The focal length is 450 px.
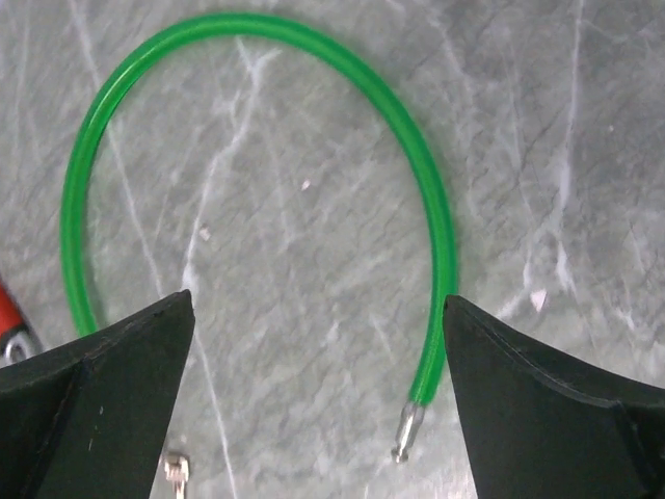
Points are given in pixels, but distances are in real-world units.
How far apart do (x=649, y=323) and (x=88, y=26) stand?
0.383m

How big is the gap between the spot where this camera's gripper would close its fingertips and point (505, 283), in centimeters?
11.3

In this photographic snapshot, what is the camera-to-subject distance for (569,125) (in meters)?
0.203

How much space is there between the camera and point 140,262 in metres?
0.309

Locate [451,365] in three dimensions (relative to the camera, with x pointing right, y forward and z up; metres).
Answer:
(0.036, 0.136, -0.035)

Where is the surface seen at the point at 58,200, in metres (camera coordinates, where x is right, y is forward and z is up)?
(-0.207, 0.338, 0.037)

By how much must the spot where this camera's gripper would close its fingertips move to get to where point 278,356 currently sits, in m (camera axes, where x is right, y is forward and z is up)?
(-0.027, 0.121, -0.046)

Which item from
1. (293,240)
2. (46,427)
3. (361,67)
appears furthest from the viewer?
(293,240)

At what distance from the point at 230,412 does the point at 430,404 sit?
5.10 inches

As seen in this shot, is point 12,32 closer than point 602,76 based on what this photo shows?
No

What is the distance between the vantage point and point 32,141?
34.5cm

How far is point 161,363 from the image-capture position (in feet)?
0.401

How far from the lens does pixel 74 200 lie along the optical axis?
0.319 meters

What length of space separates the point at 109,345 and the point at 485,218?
0.583ft

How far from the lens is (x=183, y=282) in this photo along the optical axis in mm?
295

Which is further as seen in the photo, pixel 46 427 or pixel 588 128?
pixel 588 128

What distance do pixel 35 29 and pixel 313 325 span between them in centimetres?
30.9

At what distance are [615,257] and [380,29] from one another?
0.523 ft

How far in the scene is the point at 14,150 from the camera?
355mm

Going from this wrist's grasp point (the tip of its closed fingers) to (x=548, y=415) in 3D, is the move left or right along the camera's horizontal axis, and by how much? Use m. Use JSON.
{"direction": "right", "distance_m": 0.042}

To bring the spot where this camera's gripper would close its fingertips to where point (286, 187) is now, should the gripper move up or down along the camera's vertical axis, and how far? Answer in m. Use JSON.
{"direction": "up", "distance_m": 0.054}

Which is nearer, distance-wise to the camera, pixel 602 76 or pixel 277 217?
pixel 602 76

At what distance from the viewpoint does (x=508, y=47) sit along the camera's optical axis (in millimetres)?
211

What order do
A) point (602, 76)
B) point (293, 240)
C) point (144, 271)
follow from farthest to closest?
point (144, 271) → point (293, 240) → point (602, 76)

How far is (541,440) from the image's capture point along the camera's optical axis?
0.078 metres

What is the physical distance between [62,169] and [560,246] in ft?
1.105

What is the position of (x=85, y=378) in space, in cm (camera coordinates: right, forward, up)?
(-4.7, 8.5, -2.5)
